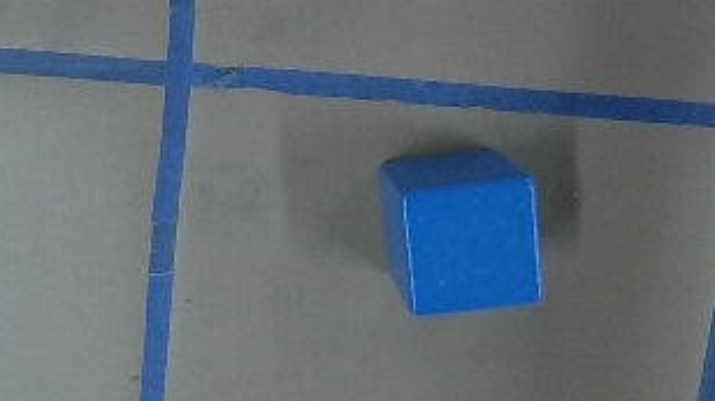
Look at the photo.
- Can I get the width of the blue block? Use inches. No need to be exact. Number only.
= 2
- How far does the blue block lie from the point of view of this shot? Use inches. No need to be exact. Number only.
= 15
